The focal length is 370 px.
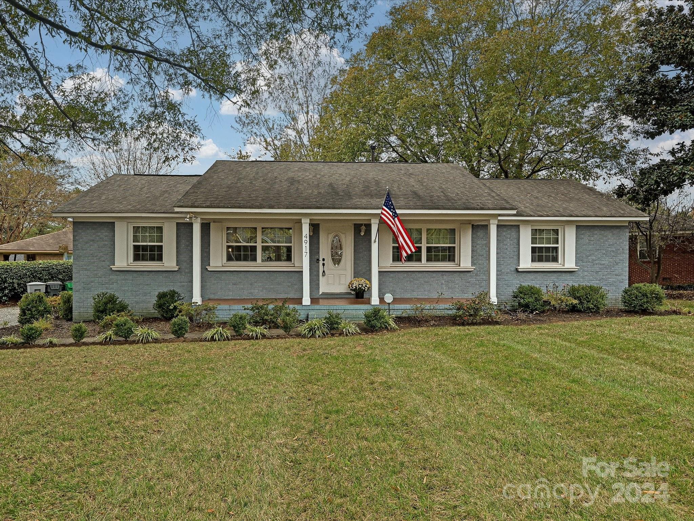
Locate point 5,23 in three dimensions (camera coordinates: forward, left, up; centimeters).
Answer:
(560, 513, 356)

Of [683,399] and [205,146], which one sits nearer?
[683,399]

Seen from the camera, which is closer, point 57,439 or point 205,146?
point 57,439

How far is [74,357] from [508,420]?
7.43 metres

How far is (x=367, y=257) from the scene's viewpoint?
11625 mm

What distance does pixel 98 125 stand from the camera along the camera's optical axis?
6.93m

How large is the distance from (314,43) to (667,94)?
1538 centimetres

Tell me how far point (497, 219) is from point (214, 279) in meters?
8.52

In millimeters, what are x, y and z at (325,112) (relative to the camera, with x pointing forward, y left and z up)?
(21906, 1246, 8699)

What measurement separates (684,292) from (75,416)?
20723 millimetres

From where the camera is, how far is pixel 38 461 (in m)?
3.44

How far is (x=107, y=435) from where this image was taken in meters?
3.92

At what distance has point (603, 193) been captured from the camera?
13.0 meters

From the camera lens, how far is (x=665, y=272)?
19.0m

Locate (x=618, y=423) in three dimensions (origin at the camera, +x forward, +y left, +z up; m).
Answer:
(4.12, -3.00, -1.80)

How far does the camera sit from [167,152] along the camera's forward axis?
7102 millimetres

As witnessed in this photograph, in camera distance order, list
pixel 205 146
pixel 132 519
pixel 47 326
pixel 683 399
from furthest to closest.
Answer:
1. pixel 47 326
2. pixel 205 146
3. pixel 683 399
4. pixel 132 519

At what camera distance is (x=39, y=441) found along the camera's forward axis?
12.5 feet

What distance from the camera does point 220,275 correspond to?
11.1m

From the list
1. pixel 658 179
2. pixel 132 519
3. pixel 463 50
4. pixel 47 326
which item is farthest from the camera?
pixel 463 50

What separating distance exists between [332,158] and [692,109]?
14.9 meters

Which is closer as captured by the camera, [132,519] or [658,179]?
[132,519]

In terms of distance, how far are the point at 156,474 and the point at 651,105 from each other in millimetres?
19340
